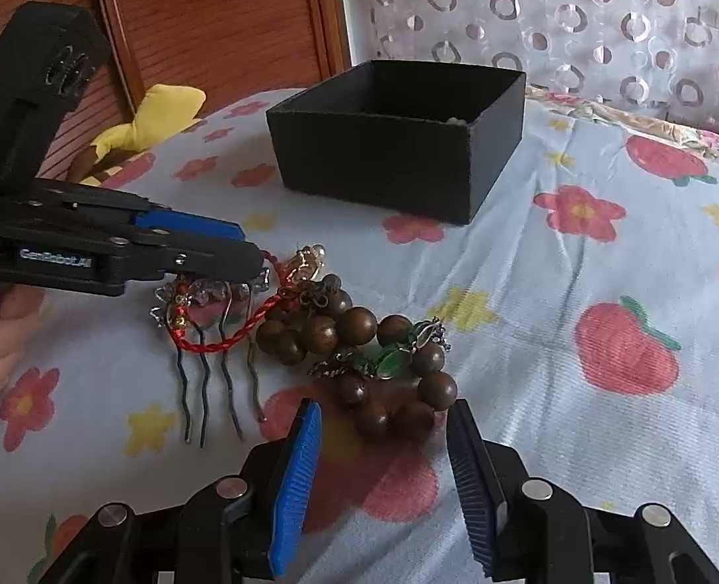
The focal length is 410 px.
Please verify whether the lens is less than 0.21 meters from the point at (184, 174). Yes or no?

no

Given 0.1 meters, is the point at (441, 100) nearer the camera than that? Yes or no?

no

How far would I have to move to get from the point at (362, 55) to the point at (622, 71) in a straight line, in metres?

~1.424 meters

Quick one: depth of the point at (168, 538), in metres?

~0.065 meters

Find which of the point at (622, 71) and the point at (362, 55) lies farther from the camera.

the point at (362, 55)

